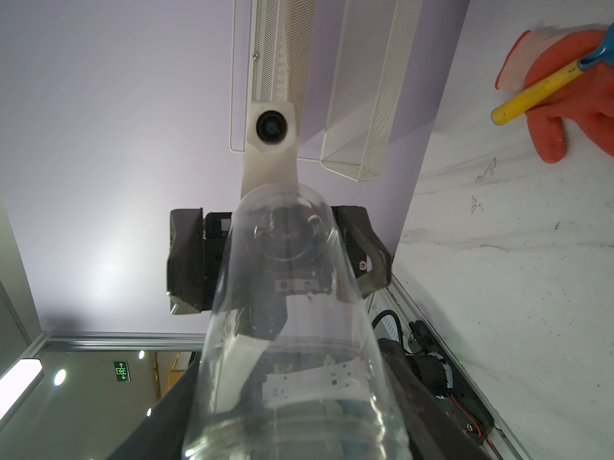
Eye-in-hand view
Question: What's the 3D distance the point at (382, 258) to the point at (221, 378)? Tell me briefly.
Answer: approx 0.090 m

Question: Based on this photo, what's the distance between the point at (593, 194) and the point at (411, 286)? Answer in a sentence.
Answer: It comes to 0.363 m.

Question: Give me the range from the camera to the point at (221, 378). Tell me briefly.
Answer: Roughly 0.076 m.

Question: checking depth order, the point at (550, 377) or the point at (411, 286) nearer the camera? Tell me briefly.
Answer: Closer: the point at (550, 377)

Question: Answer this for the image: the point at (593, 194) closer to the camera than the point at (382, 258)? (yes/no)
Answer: no

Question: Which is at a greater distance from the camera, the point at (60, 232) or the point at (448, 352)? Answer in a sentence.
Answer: It's the point at (60, 232).

